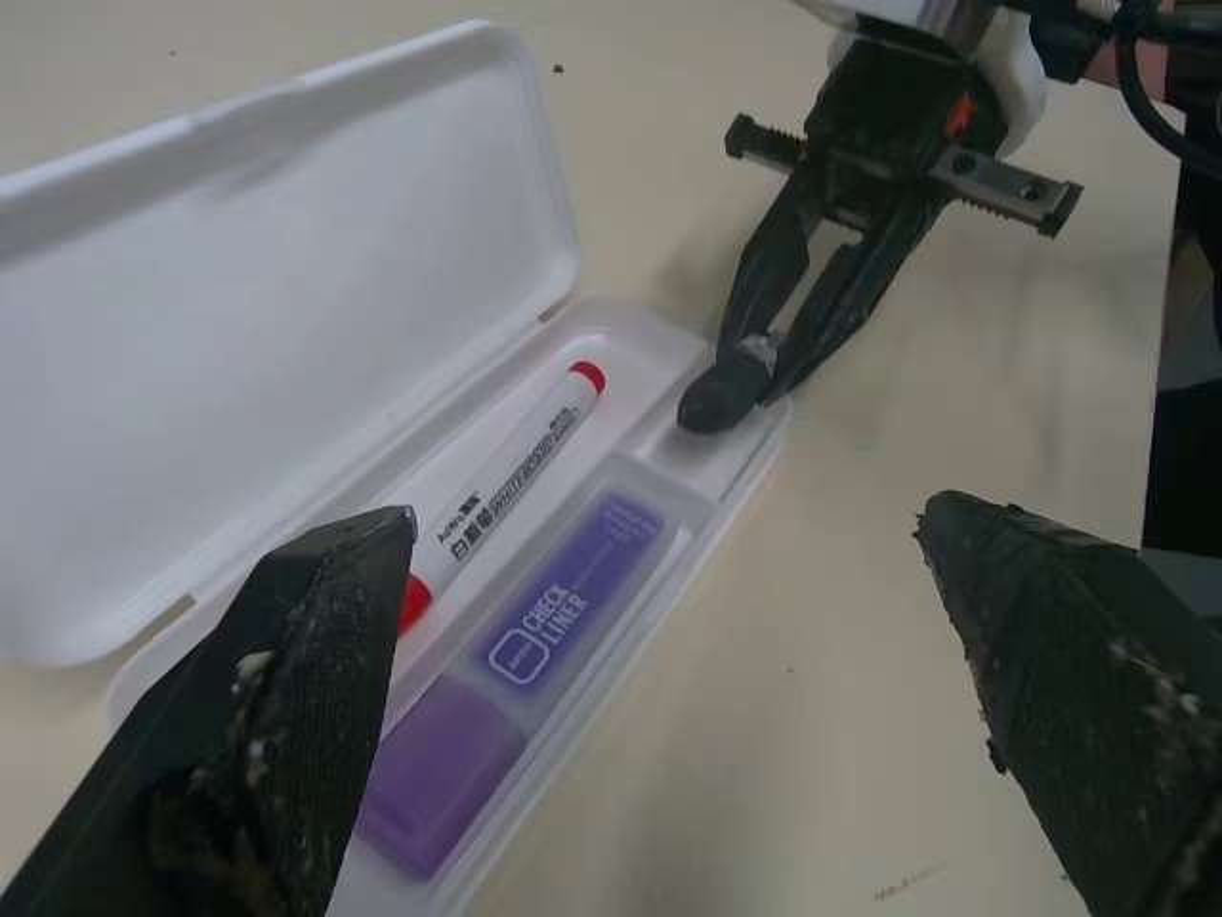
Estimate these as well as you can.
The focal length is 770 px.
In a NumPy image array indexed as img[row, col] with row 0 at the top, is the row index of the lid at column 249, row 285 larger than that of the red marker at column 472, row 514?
no
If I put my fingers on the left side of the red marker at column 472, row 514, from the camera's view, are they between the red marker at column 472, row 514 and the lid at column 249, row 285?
yes
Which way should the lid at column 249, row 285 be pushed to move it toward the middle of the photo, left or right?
right
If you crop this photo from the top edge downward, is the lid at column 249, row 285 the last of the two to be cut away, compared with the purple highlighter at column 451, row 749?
no
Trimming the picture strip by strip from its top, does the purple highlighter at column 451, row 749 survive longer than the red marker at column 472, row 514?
yes
